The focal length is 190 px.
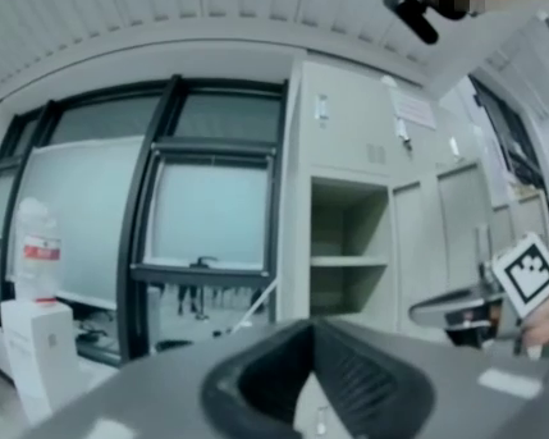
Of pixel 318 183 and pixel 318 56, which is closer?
pixel 318 183

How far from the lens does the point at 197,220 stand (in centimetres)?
121.9

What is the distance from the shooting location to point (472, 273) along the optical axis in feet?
0.868

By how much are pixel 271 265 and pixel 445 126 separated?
44.93 inches

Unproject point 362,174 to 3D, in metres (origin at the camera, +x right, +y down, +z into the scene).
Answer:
(0.245, -0.129, 0.492)

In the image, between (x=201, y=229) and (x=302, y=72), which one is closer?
(x=302, y=72)

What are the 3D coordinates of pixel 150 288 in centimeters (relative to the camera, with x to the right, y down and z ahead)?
(-84.7, 45.2, 117.1)

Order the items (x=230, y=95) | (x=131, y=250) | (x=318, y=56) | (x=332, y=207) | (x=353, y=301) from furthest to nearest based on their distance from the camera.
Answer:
(x=230, y=95)
(x=318, y=56)
(x=131, y=250)
(x=332, y=207)
(x=353, y=301)

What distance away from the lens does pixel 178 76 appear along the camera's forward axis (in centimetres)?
135.6

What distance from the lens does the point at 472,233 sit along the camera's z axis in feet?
0.917

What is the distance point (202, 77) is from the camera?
1.411 meters

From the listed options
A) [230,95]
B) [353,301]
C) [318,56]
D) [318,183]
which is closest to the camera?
[318,183]

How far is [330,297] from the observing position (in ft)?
2.628

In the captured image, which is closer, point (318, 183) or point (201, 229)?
point (318, 183)

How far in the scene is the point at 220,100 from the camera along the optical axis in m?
1.518

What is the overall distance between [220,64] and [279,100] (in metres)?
0.570

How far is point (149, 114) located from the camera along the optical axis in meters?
1.399

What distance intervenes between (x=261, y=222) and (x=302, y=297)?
85.3 centimetres

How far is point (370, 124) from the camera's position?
53.6cm

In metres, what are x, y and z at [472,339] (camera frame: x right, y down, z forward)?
(0.259, 0.165, 0.146)

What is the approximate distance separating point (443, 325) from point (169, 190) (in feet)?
4.803

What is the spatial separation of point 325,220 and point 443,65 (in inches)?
66.46

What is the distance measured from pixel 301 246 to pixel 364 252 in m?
0.346
